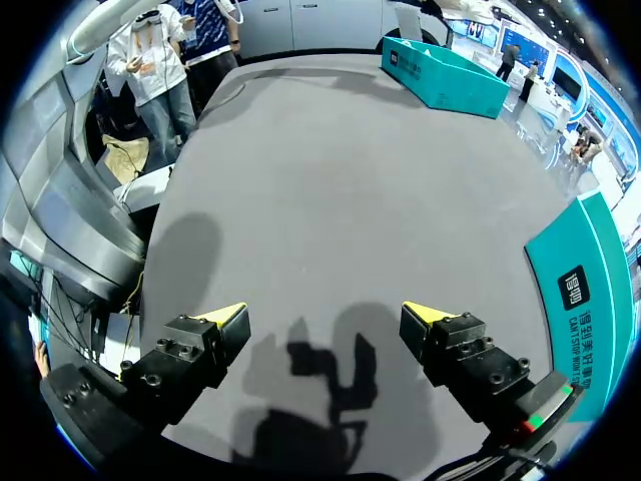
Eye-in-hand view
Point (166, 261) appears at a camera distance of 24.8 centimeters.
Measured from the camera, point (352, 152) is 34.2 centimeters away.
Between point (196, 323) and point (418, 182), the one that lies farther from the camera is point (418, 182).
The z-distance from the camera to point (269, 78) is 56.8 centimeters.
